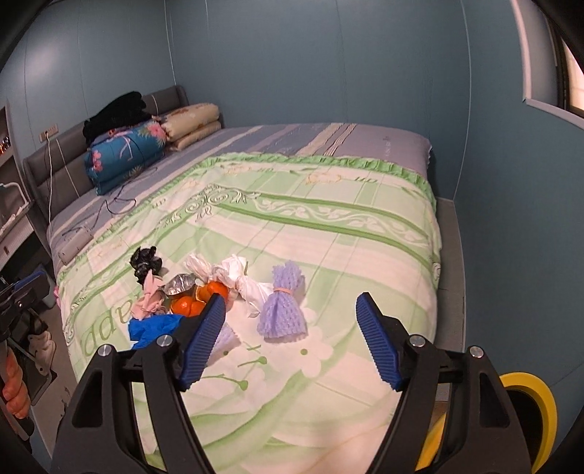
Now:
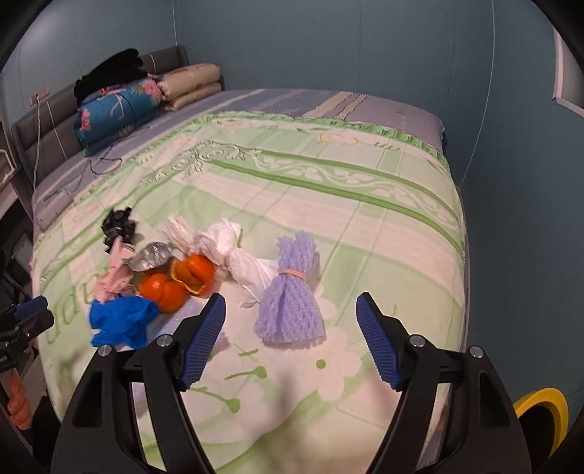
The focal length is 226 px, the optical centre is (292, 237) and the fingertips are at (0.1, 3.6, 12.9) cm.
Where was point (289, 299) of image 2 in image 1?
[280, 308]
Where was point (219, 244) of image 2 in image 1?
[230, 273]
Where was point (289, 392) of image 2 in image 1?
[282, 372]
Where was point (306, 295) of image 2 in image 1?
[291, 304]
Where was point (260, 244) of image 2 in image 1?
[261, 271]
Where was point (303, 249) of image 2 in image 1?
[290, 273]
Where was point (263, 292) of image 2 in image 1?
[263, 305]
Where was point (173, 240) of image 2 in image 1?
[195, 272]
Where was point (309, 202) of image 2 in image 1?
[298, 236]
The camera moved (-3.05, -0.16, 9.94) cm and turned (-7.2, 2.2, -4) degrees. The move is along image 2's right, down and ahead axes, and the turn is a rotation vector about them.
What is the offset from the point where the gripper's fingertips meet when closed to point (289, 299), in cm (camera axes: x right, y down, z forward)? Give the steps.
Same point in image 1: (280, 308)
Lens distortion: small
Without the rotation = (280, 308) rotated by (7.2, -2.2, 4) degrees = (268, 277)
Disparity in y = 277 - 299 = -22 px
Pixels from centre = 277 - 237 = 40 px
Depth = (focal length × move down - pixels from centre × move ahead) / disparity = (226 × (-0.16) - 40 × 9.94) / (-22) = (-36.16 - 397.6) / (-22) = -433.76 / (-22) = 19.7 cm
Right of the camera ≈ -0.2 cm
Down from the camera ≈ 5.7 cm
Offset = (right, down, depth) - fingertips = (-0.2, 5.7, 19.7) - (0.1, 3.6, 12.9) = (-0.3, 2.1, 6.8) cm
Between the fingers? no
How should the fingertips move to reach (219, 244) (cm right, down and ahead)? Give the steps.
Same point in image 1: (230, 273)
Lens distortion: small
Without the rotation = (230, 273) rotated by (7.2, -2.2, 4) degrees = (220, 240)
Disparity in y = 240 - 244 = -4 px, too small to triangulate
Depth ≈ 28.1 cm
Right of the camera ≈ -9.4 cm
Down from the camera ≈ 1.0 cm
Offset = (right, down, depth) - fingertips = (-9.4, 1.0, 28.1) - (0.1, 3.6, 12.9) = (-9.5, -2.6, 15.2) cm
Between the fingers? no
